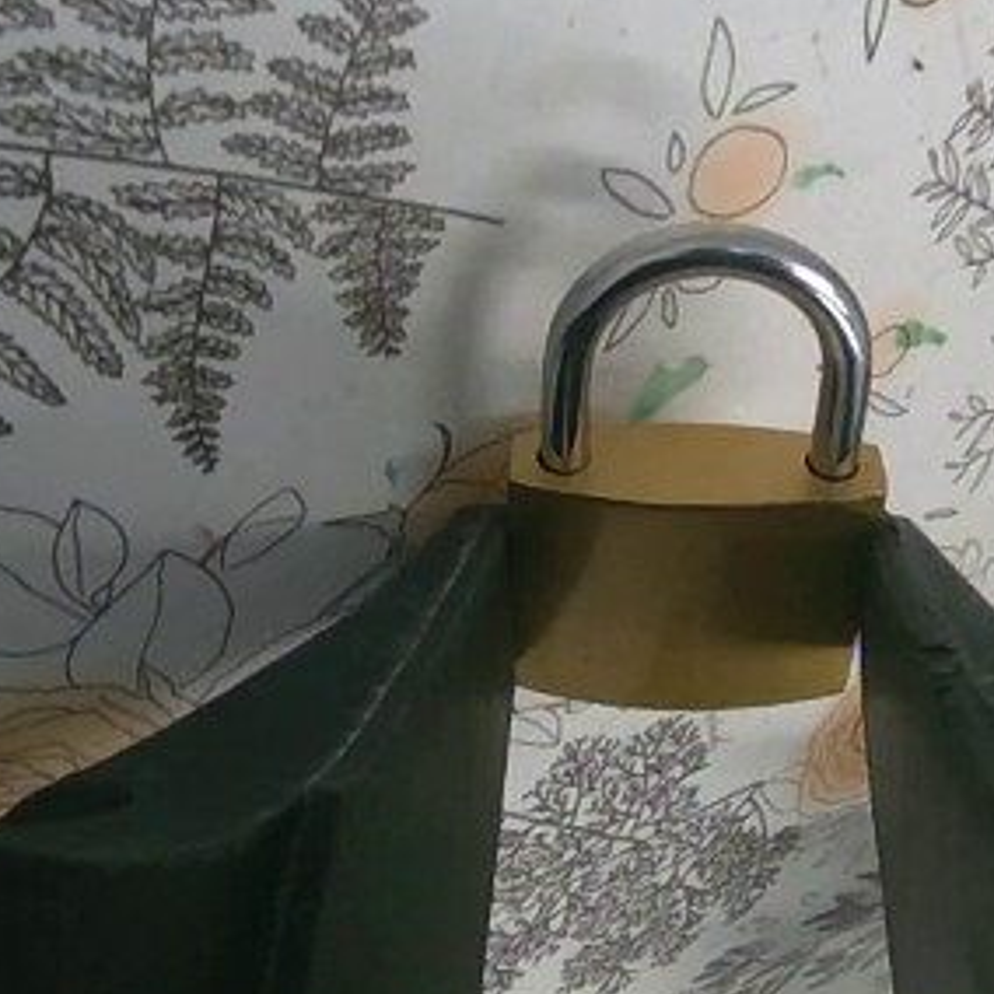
Q: Is the brass padlock small enough across to fit a 0.06 m opening?
A: yes
Q: Please estimate how far the brass padlock at (x=684, y=554) lies from the silver shackle at (x=694, y=250). Measure in meters.
A: 0.033 m
